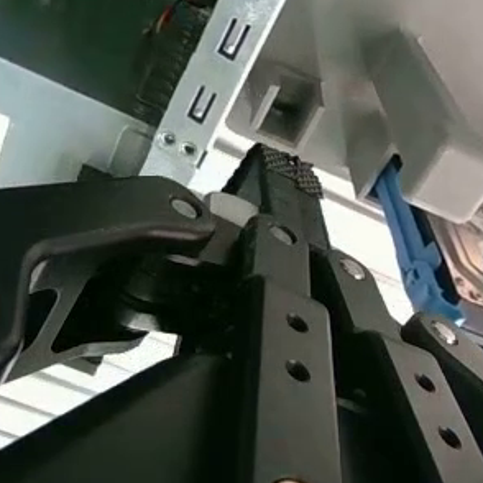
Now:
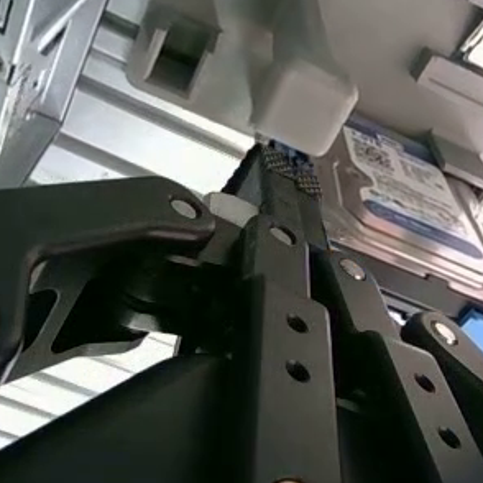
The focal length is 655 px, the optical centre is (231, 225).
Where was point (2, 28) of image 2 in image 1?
[200, 118]
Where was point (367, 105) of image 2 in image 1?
hidden
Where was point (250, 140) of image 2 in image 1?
[340, 181]
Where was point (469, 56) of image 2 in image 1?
out of view
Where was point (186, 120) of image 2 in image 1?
hidden
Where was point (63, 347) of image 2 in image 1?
on the gripper
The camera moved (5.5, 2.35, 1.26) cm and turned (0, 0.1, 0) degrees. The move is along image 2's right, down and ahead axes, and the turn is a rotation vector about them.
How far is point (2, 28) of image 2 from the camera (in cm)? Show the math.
Same point in image 1: (200, 118)
Lens distortion: small
With the camera's turn undone = (200, 118) rotated by (0, -0.1, 0) degrees = (199, 118)
Shift in x = 199 - 2 = 197 px
Pixels from centre = 199 - 231 = -32 px
Depth = (focal length × move right - pixels from centre × move ahead) / shift = (655 × 5.5 - (-32) × 1.26) / 197 = (3602.5 - (-40.32)) / 197 = 3642.82 / 197 = 18.5 cm
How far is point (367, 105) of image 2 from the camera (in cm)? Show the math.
Same point in image 1: hidden, so can't triangulate
Depth by eye ≈ 36.3 cm
